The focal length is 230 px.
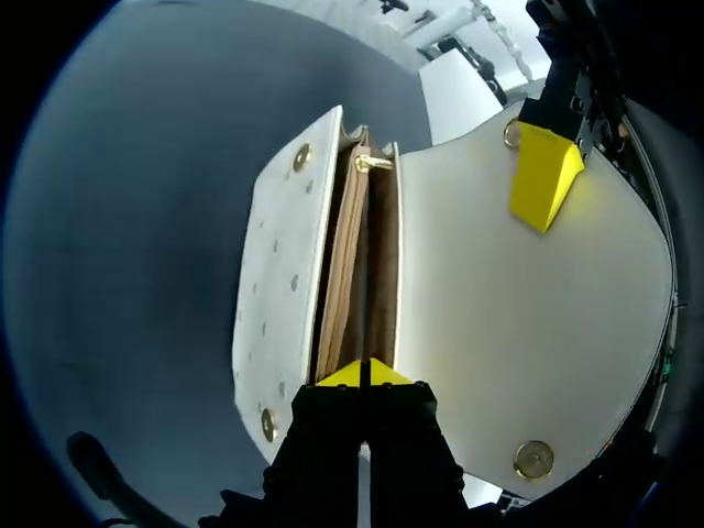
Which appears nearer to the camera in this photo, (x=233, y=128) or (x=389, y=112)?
(x=233, y=128)

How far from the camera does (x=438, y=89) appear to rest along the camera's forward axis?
0.420 m

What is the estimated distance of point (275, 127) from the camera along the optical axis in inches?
8.62

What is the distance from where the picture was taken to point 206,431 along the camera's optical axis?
14.7 centimetres

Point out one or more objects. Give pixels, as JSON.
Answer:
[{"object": "gold snap", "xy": [534, 459]}]

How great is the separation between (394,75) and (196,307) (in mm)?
572

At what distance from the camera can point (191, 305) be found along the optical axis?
162mm

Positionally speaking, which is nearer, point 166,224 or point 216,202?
point 166,224

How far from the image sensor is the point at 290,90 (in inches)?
9.09

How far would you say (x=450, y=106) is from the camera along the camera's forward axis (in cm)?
39.5

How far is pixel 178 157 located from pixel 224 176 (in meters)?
0.057

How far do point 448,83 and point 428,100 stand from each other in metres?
0.074

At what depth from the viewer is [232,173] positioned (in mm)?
190

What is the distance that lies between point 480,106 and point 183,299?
567 mm

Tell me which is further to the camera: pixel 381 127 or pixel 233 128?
pixel 381 127

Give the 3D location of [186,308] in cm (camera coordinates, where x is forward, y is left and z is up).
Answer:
(15.8, 15.3, -3.0)

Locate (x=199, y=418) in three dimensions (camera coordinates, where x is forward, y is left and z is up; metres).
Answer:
(0.147, 0.154, -0.136)

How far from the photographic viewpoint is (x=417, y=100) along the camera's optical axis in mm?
424
